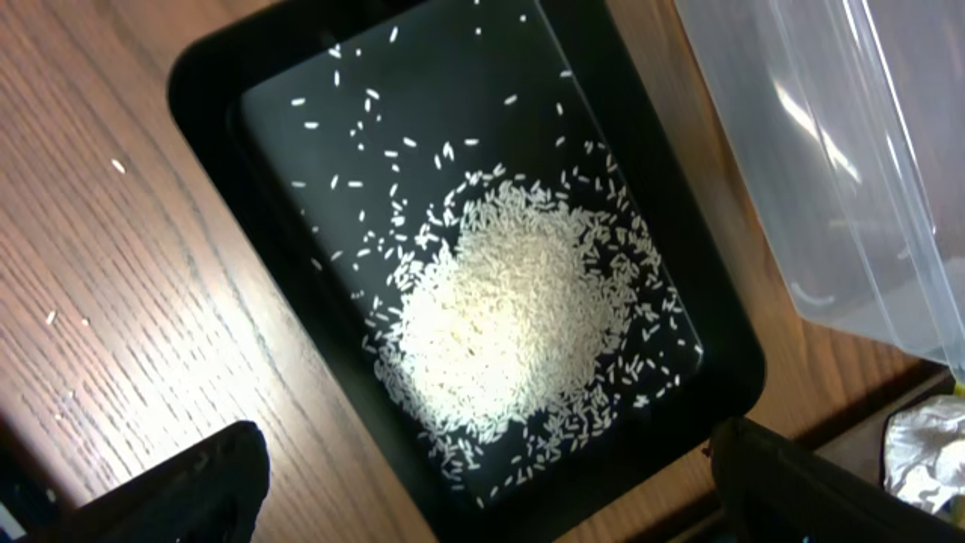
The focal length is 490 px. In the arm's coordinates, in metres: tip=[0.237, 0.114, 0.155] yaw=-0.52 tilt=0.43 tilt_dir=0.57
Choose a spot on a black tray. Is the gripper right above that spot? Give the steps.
Black tray: pixel (257, 50)
Where the gripper would land: (420, 313)
Gap right in the picture ~ -0.072 m
Gap up in the picture ~ 0.119 m
Picture right, in the arm's axes = (cos(yaw), sin(yaw)) = (cos(-0.52), sin(-0.52)) = (0.868, -0.497)
Picture up, in the arm's axes = (-sin(yaw), cos(yaw)) = (0.497, 0.868)
Move = gap right * picture right + gap up * picture up = -0.072 * (0.868, -0.497) + 0.119 * (0.497, 0.868) = (-0.003, 0.139) m
Target = tip + move = (0.237, 0.114) + (-0.003, 0.139) = (0.234, 0.253) m
Distance to move = sqrt((-0.003)**2 + 0.139**2) = 0.139 m
Lined up (within 0.02 m)? 0.139 >= 0.02, so no
